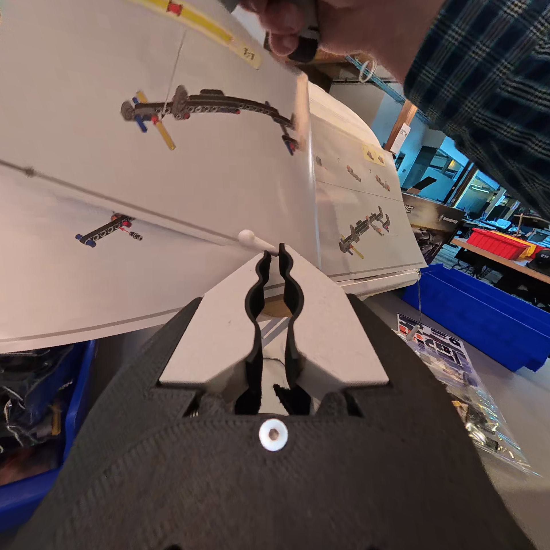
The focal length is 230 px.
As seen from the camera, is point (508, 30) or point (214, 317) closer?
point (214, 317)

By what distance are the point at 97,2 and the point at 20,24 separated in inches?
1.78

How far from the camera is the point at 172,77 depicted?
0.164m

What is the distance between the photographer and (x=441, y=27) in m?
0.151

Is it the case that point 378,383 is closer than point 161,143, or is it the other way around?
point 378,383

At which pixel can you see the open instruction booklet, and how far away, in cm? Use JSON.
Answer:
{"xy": [134, 276], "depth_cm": 15.8}

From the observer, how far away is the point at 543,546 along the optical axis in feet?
0.766

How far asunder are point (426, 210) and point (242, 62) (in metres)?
0.528

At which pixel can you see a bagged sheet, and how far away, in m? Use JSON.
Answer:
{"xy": [431, 348], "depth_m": 0.485}

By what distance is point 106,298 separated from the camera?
0.496 ft

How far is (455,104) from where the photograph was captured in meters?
0.168

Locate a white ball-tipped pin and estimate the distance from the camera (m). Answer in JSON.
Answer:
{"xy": [253, 239], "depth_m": 0.164}

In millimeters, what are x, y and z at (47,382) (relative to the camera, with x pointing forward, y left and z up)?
(150, 148, -70)

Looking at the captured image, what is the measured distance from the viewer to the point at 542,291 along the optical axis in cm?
142.0

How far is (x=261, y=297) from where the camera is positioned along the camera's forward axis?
0.106 metres

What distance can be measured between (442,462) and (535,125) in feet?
0.681

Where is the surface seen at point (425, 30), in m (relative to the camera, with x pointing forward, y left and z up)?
(0.160, -0.105, 0.169)

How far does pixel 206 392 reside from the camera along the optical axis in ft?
0.203

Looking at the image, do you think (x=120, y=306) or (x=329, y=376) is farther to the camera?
(x=120, y=306)

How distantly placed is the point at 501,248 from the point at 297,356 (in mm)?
2009
